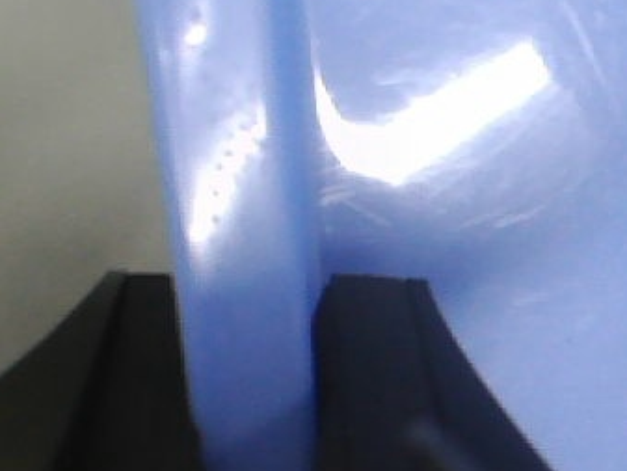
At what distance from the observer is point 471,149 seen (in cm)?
13.0

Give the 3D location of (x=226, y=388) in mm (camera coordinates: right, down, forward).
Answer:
(-9, 15, 94)

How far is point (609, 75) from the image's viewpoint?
12.7cm

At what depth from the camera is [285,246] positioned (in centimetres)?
9.5

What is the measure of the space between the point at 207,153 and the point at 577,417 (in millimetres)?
81

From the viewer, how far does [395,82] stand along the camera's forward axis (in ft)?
0.414

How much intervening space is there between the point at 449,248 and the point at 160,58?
0.200 feet

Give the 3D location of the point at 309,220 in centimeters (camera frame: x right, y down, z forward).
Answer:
(0.0, -0.2, 10.4)

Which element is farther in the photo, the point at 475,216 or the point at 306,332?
the point at 475,216

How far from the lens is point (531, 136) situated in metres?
0.130

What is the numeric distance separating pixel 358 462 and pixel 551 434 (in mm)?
74

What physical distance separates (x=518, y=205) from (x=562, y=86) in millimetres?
18

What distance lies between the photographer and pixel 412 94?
5.00 inches

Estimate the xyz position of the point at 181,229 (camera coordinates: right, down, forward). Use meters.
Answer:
(-0.013, -0.001, 0.093)

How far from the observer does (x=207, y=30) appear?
0.088m

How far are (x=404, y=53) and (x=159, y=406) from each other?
0.061 m

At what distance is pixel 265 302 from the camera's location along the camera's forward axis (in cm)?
9.4

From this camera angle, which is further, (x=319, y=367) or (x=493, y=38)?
(x=493, y=38)

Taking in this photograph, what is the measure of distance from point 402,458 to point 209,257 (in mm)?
27

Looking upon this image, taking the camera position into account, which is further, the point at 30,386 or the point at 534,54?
the point at 534,54

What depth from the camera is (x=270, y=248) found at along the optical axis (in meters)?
0.094
